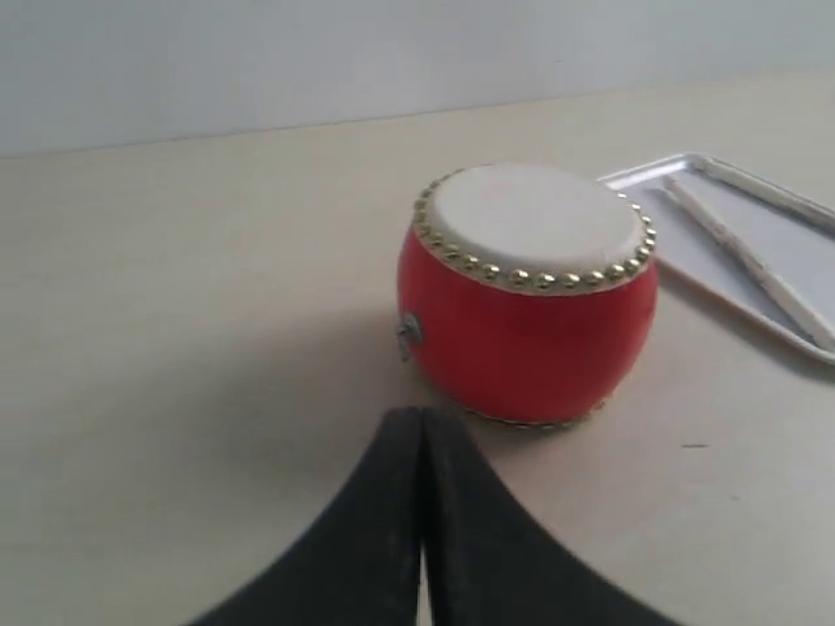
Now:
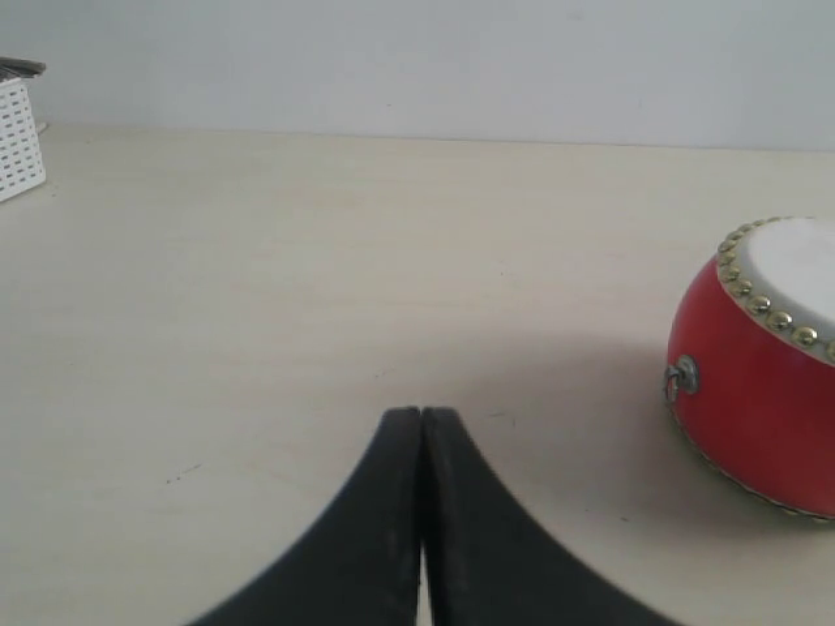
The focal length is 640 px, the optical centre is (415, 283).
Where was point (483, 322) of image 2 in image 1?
[228, 326]
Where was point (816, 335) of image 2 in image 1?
[497, 269]
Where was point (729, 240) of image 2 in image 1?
[422, 197]
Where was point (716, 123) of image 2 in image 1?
[427, 89]
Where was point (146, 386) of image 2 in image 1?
out of view
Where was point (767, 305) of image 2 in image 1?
[456, 251]
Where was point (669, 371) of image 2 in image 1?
[398, 329]
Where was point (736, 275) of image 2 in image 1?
[428, 229]
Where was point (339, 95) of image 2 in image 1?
[27, 113]
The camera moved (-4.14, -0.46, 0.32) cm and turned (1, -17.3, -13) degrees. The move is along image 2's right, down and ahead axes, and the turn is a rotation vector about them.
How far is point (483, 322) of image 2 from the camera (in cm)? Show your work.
Match in image 1: (228, 326)
Lens distortion: small
Corrected for the turn = (228, 326) rotated by (-1, 17.3, 13) degrees = (419, 315)
Disparity in x = 419 - 483 = -64 px
Pixels from centre = 419 - 415 = 4 px
Depth = (focal length * move right - pixels from centre * move ahead) / disparity = (640 * (-4.14) - 4 * 0.32) / (-64) = (-2649.6 - 1.28) / (-64) = -2650.88 / (-64) = 41.4 cm
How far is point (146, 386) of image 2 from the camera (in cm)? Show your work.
Match in image 1: out of view, so can't triangulate
Estimated depth ≈ 36.6 cm
